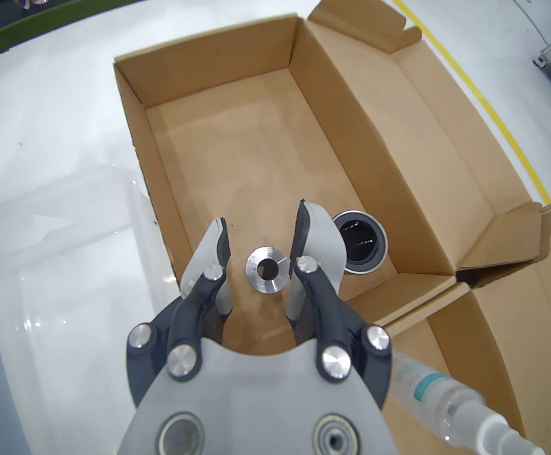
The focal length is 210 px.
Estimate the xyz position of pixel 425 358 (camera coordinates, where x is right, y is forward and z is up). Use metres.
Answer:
(0.173, 0.206, -0.152)

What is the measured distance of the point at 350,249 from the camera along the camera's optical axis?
17.9 cm

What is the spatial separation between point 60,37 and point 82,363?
1.507 ft

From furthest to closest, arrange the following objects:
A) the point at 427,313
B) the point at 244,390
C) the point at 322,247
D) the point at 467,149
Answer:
the point at 467,149 → the point at 427,313 → the point at 322,247 → the point at 244,390

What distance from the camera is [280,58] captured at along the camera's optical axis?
10.44 inches

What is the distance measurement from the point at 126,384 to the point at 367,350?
0.242 m

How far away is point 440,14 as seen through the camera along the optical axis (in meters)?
1.403

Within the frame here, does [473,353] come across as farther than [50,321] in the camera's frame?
No

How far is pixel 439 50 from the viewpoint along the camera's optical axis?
1259 millimetres

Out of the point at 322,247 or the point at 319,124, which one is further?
the point at 319,124

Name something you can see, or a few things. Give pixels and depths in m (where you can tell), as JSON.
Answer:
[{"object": "box", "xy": [206, 64], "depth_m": 0.236}, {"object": "metal ring", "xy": [254, 269]}]

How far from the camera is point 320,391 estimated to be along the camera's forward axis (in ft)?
0.167

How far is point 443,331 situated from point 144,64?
0.421 meters

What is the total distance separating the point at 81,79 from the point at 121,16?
13.5 centimetres

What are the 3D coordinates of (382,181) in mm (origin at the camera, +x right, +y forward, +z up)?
(118, 204, 37)

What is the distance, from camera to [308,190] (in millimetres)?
243

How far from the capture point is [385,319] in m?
0.151

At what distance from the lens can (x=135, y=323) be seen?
0.664ft
